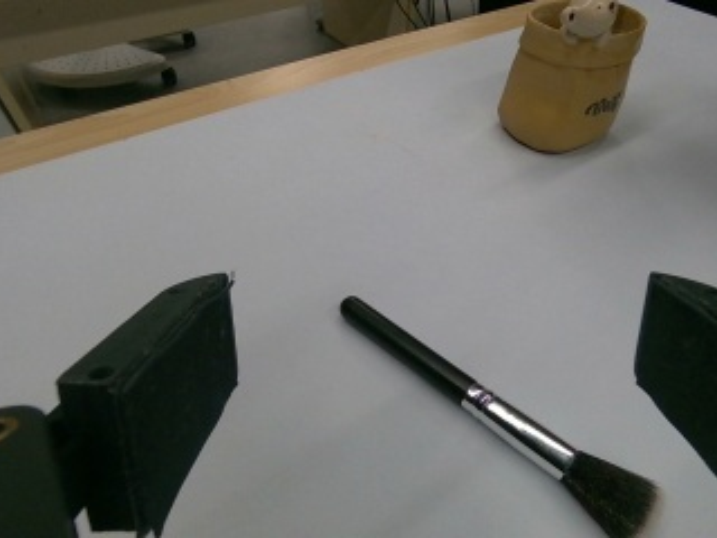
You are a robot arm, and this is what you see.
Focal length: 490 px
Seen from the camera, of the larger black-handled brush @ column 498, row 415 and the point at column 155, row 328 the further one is the larger black-handled brush @ column 498, row 415.
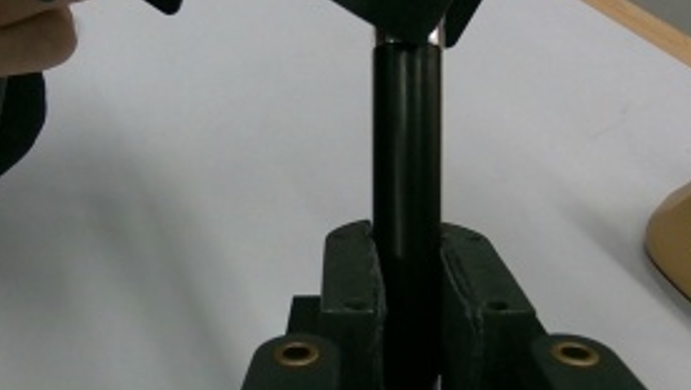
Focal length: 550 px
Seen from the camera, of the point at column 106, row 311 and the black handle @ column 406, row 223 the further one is the point at column 106, row 311.
